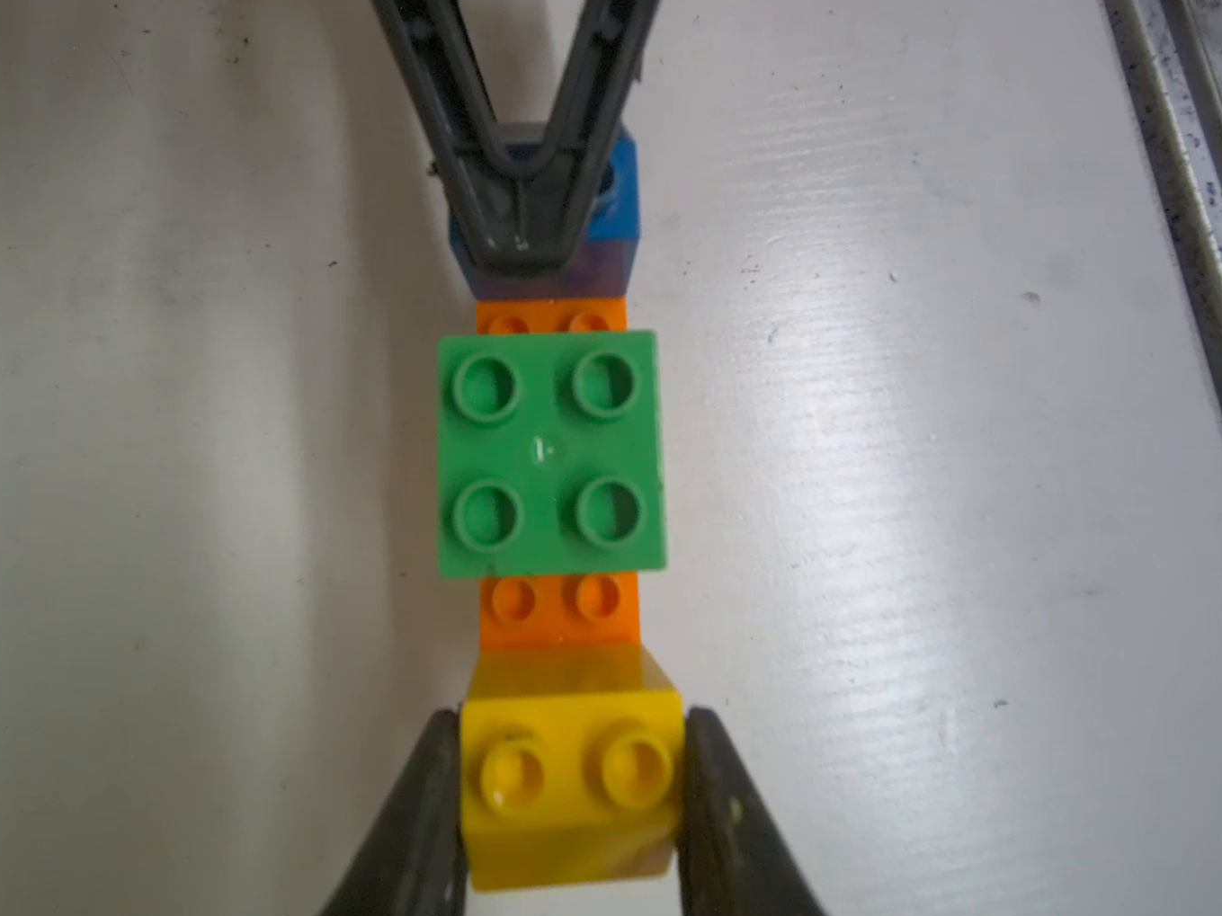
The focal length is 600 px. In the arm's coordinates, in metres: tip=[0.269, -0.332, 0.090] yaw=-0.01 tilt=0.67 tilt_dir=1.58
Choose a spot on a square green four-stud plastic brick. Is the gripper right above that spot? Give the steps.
Square green four-stud plastic brick: pixel (552, 452)
Where the gripper would land: (576, 741)
Offset right in the picture ≈ -0.003 m
Offset up in the picture ≈ 0.041 m
Picture right, in the arm's axes = (cos(yaw), sin(yaw)) = (cos(-0.01), sin(-0.01)) = (1.000, -0.010)
Picture up, in the arm's axes = (-sin(yaw), cos(yaw)) = (0.010, 1.000)
Move = offset right × picture right + offset up × picture up = -0.003 × (1.000, -0.010) + 0.041 × (0.010, 1.000) = (-0.003, 0.041) m
New position = tip + move = (0.269, -0.332) + (-0.003, 0.041) = (0.266, -0.291) m
Distance to move = √((-0.003)² + 0.041²) = 0.041 m
Lined up (within 0.02 m)? 0.041 ≥ 0.02, so no
